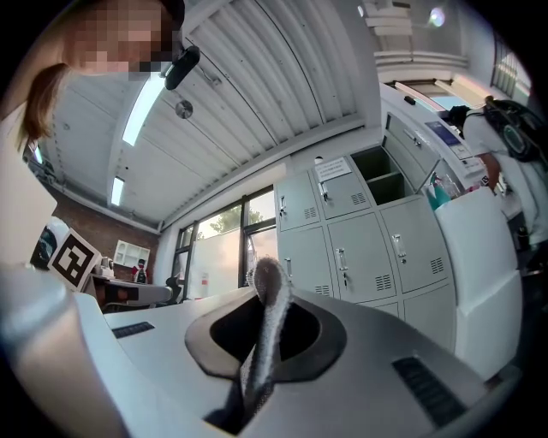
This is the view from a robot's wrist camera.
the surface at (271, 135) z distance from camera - 171.5 cm
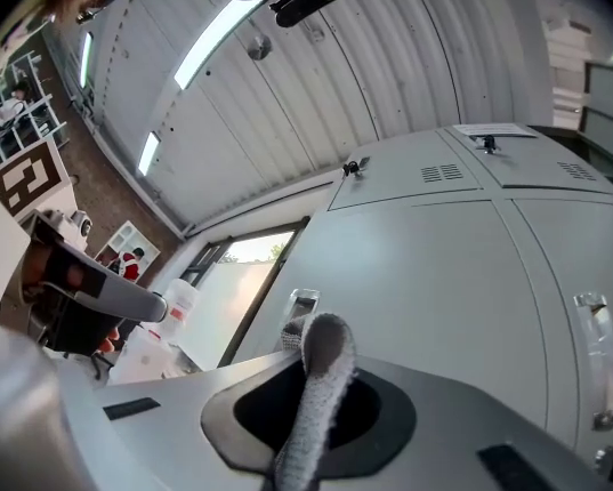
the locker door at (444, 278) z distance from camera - 12.6 cm
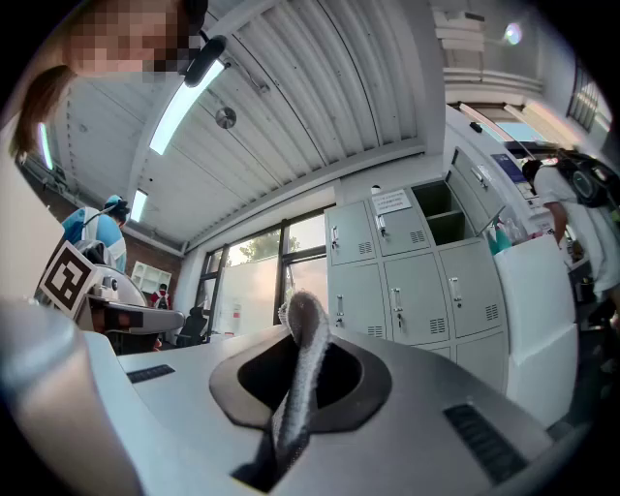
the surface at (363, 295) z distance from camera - 72.1 cm
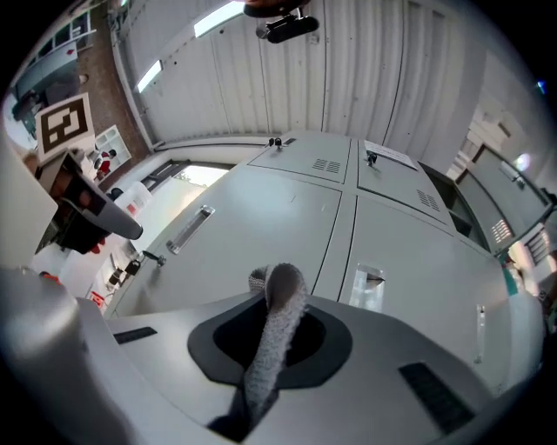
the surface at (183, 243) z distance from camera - 19.2 cm
